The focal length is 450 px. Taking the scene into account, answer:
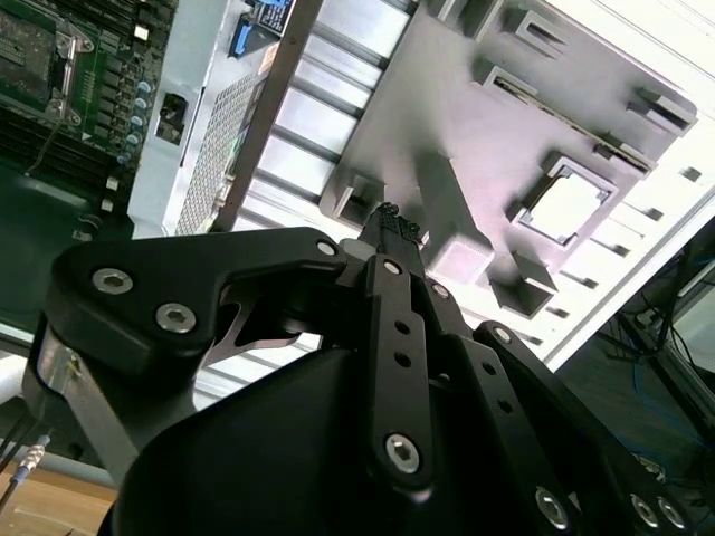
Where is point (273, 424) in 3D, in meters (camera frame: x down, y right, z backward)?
(0.024, -0.012, -0.066)

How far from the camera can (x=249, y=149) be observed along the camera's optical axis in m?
0.335

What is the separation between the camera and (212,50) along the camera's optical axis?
0.532 ft

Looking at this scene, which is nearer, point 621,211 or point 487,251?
point 487,251

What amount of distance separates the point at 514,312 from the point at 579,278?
85mm

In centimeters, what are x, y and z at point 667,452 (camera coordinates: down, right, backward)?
(76.1, 126.9, -178.2)

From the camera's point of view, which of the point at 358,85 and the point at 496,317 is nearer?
the point at 358,85

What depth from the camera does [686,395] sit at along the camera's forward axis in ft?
3.204

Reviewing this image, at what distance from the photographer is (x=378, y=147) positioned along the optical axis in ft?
1.134

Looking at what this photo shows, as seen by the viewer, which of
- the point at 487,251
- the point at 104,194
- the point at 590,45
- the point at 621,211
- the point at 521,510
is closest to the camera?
the point at 521,510

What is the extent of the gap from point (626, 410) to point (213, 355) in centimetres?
196.0

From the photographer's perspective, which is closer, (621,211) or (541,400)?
(541,400)

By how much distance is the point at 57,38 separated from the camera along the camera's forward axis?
294 mm

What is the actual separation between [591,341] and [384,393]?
1.648 meters

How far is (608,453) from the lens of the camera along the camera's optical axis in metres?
0.087

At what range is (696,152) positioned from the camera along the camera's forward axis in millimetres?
343

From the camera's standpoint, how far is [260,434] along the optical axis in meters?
0.064

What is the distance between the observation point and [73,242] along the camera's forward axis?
0.316 metres

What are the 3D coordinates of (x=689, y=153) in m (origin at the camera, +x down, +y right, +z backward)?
(-0.088, 0.262, -0.344)

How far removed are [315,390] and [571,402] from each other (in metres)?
0.064

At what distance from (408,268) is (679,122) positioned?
0.961 feet

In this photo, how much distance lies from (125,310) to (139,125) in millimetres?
306

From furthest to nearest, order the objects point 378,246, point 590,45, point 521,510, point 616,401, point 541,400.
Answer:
point 616,401
point 590,45
point 378,246
point 541,400
point 521,510
